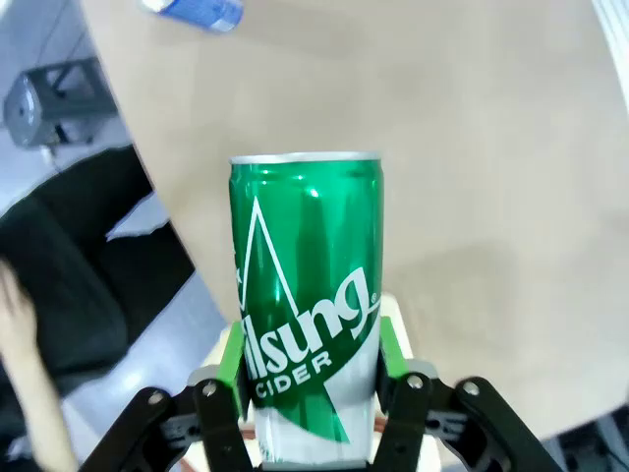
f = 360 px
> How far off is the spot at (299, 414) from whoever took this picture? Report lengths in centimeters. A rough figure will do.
11 centimeters
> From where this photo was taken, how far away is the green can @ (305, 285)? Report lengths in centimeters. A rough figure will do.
10 centimeters
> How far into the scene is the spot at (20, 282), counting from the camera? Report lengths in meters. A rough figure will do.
0.43 meters
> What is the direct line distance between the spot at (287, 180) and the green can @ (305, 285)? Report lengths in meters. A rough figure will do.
0.03 meters
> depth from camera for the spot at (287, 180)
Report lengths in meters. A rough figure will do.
0.09 meters
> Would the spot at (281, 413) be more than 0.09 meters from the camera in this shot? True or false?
True
